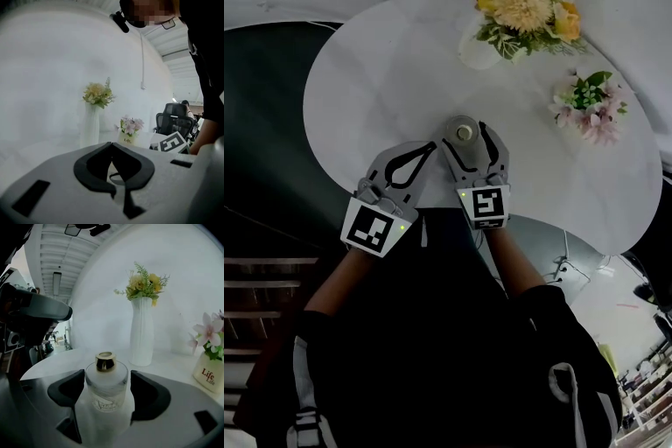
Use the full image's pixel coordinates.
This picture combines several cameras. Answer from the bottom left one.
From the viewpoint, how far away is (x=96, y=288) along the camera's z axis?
0.81m

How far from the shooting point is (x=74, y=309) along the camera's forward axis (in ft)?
5.70

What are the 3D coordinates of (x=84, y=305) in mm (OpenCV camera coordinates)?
(-536, -607, 1151)

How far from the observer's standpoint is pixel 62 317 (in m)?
0.09

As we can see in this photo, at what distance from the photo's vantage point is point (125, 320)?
53.7 centimetres

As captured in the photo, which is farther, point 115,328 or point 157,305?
point 115,328

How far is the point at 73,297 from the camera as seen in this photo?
1.86 m

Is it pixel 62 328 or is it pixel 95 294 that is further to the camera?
pixel 62 328

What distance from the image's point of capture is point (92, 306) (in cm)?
91.4

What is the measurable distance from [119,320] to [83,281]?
137.3 centimetres

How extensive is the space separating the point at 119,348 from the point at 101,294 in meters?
0.67

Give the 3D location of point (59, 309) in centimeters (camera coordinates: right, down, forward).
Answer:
(-7.8, -3.9, 7.7)

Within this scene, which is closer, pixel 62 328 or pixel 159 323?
pixel 159 323

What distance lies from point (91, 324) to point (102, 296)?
459 millimetres

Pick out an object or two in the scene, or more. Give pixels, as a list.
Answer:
- bottle (106, 392)

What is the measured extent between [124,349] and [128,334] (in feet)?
0.45

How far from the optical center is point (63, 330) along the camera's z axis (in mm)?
3050

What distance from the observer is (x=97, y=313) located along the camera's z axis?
82.6cm
